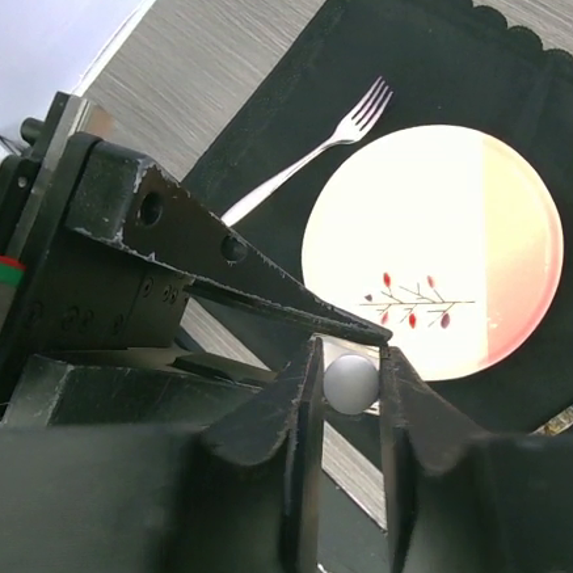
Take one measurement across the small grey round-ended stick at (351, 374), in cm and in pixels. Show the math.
Real size ≈ 1.5 cm
Opposite edges: (351, 354), (351, 413)
Apparent size = 413 − 354 = 59 px
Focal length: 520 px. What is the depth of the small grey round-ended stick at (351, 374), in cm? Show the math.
Distance = focal length × real size / apparent size = 520 × 1.5 / 59 = 13.2 cm
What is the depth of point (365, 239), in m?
0.43
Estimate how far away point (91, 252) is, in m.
0.12
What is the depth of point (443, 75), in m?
0.44
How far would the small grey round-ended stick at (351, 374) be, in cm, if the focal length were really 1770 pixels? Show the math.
Distance = focal length × real size / apparent size = 1770 × 1.5 / 59 = 45.0 cm
